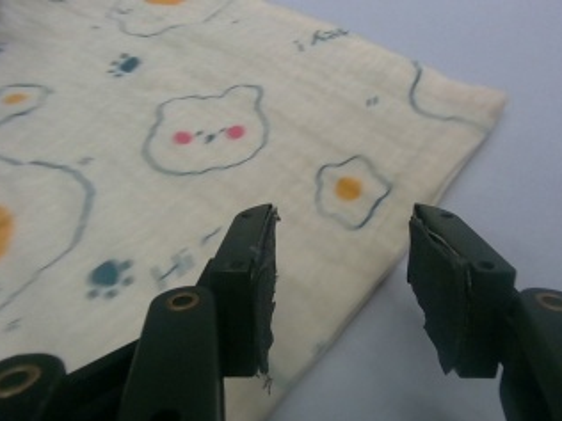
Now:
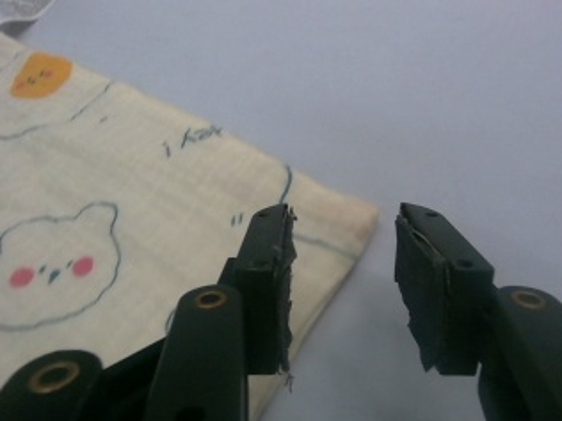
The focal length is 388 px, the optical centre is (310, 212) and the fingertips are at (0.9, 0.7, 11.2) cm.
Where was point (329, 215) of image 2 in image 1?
[462, 98]
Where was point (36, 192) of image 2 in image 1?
[182, 77]
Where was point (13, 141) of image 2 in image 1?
[154, 37]
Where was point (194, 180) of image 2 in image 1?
[329, 69]
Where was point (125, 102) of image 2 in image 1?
[253, 9]
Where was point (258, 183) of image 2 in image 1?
[390, 73]
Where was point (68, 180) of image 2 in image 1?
[211, 67]
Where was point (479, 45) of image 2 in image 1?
out of view
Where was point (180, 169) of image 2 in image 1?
[314, 61]
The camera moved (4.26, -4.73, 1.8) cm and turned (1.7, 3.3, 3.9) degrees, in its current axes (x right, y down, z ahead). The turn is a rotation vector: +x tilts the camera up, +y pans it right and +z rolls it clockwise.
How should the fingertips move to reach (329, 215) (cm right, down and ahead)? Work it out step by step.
Same point in image 1: (462, 98)
Lens distortion: small
Corrected for the turn = (462, 98) rotated by (-1.7, -3.3, -3.9) degrees = (428, 104)
Shift in y = 104 - 215 = -111 px
Pixels from centre = 104 - 212 = -108 px
Depth = (focal length * move down - pixels from centre * move ahead) / shift = (388 * (-4.73) - (-108) * 1.8) / (-111) = (-1835.24 - (-194.4)) / (-111) = -1640.84 / (-111) = 14.8 cm
Right of the camera = (x - centre x) * depth / focal length = (329 - 310) * 14.8 / 388 = 0.7 cm
Down from the camera = (y - centre y) * depth / focal length = (215 - 212) * 14.8 / 388 = 0.1 cm
From the fingertips = (right, down, depth) - fingertips = (0.7, 0.1, 14.8) - (0.9, 0.7, 11.2) = (-0.2, -0.6, 3.6) cm
Between the fingers? no
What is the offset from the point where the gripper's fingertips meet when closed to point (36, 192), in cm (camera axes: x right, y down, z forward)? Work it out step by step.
Same point in image 1: (182, 77)
Lens distortion: small
Corrected for the turn = (182, 77) rotated by (-1.7, -3.3, -3.9) degrees = (149, 97)
Shift in x = 149 - 36 = 113 px
Pixels from centre = 149 - 310 = -161 px
Depth = (focal length * move right - pixels from centre * move ahead) / shift = (388 * 4.26 - (-161) * 1.8) / 113 = (1652.88 - (-289.8)) / 113 = 1942.68 / 113 = 17.2 cm
Right of the camera ~ -12.3 cm
Down from the camera ~ -0.9 cm
From the fingertips = (right, down, depth) - fingertips = (-12.3, -0.9, 17.2) - (0.9, 0.7, 11.2) = (-13.2, -1.6, 6.0) cm
Between the fingers? no
